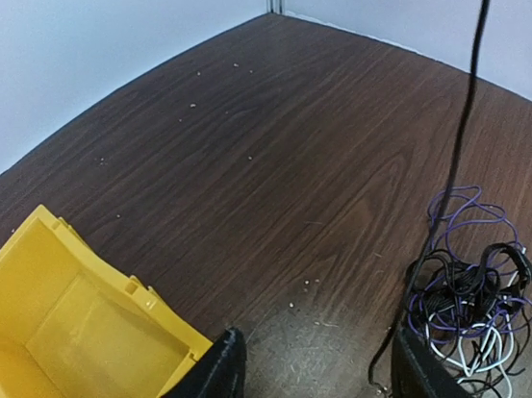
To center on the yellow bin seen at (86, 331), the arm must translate left.
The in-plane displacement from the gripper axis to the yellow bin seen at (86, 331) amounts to 18.6 cm to the left and 10.7 cm down.
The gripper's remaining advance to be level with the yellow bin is 6.2 cm.
